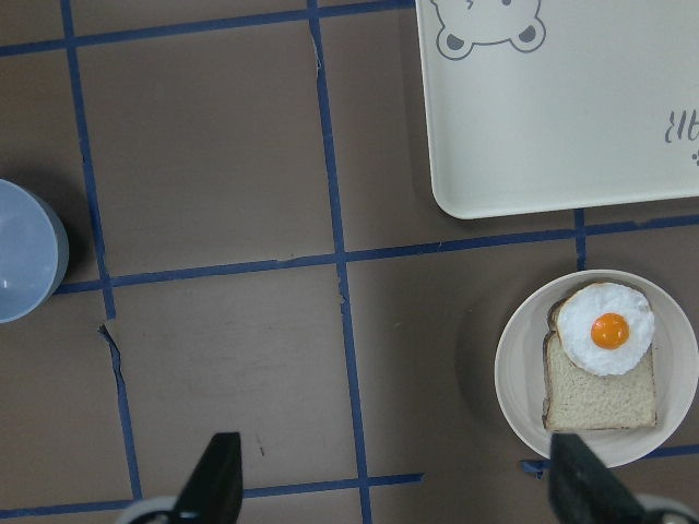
With respect to the gripper tips, the lateral displacement of the plate near x=518, y=357 is 156 mm right.
Along where the gripper points, the separation between its tips and the plate near x=518, y=357 is 349 mm.
